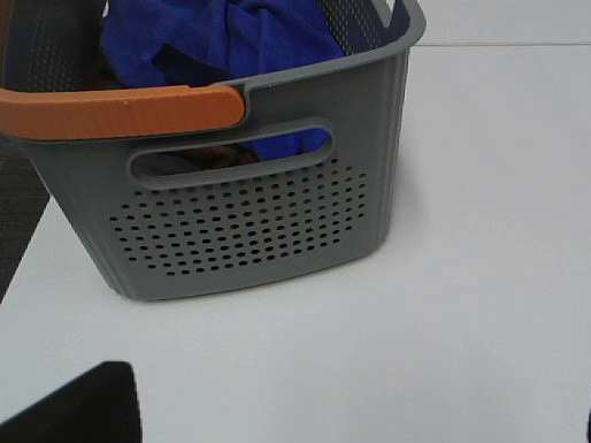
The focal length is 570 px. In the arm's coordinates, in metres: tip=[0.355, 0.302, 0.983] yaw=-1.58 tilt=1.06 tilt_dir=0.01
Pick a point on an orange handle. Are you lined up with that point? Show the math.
Orange handle: pixel (116, 109)
Going straight down, the gripper lands: below the image
Error right in the image: about -0.128 m
Error up in the image: about 0.188 m
Image right, in the arm's axes = (cos(yaw), sin(yaw)) = (cos(-1.58), sin(-1.58)) = (-0.009, -1.000)
Image up, in the arm's axes = (-sin(yaw), cos(yaw)) = (1.000, -0.009)
Move = error right * image right + error up * image up = -0.128 * (-0.009, -1.000) + 0.188 * (1.000, -0.009) = (0.189, 0.126) m
New position = tip + move = (0.355, 0.302) + (0.189, 0.126) = (0.544, 0.428) m
Distance to move = sqrt(0.189^2 + 0.126^2) = 0.227 m
Lined up (within 0.02 m)? 0.227 >= 0.02, so no
